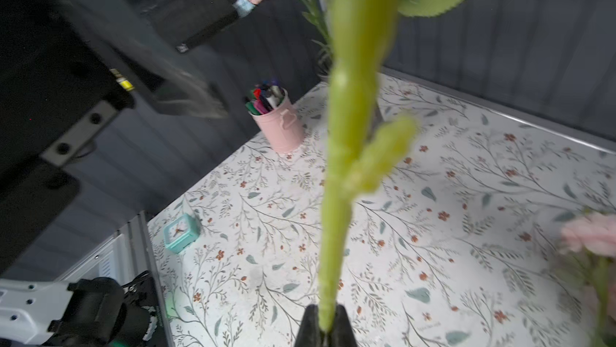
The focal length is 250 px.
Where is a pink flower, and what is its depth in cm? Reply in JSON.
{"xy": [605, 234], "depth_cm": 26.7}
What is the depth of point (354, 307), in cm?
36.7
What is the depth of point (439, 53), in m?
0.564
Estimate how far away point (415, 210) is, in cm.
42.3
